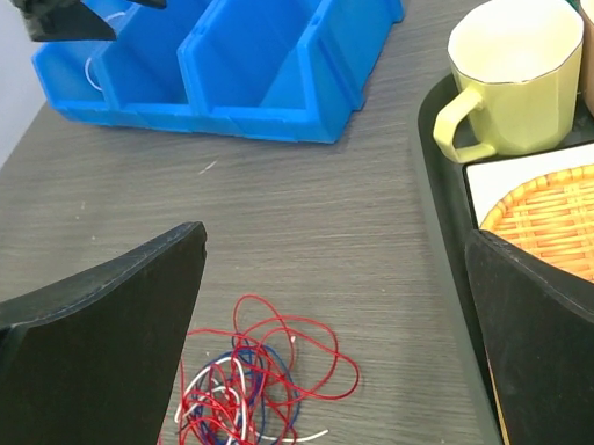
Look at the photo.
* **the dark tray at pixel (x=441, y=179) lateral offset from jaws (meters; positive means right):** 0.078
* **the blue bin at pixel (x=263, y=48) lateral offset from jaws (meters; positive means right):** -0.090
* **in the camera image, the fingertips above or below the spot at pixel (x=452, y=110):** below
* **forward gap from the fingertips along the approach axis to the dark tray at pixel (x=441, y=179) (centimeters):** 14.6
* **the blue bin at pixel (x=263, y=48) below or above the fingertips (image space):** above
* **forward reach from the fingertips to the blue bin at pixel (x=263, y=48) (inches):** 15.2
